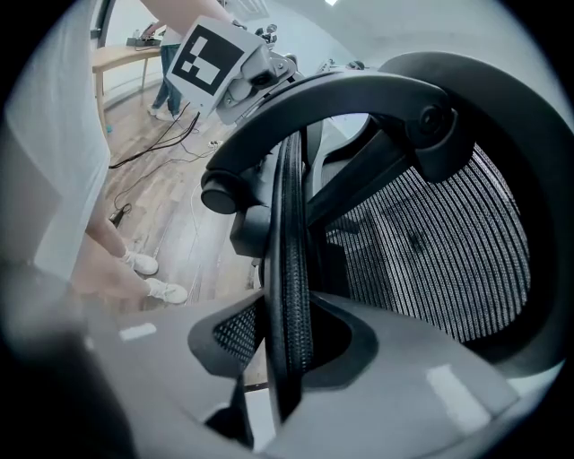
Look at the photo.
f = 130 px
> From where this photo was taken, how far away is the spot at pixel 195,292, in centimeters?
Roughly 69.0 centimeters
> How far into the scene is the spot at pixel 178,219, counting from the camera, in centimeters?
Roughly 78.8 centimeters
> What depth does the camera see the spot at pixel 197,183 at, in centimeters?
Roughly 97.2 centimeters
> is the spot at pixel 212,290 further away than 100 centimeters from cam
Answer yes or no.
No
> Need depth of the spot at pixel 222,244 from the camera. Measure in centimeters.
Roughly 92.3 centimeters
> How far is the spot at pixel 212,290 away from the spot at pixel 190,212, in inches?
Roughly 22.0 inches
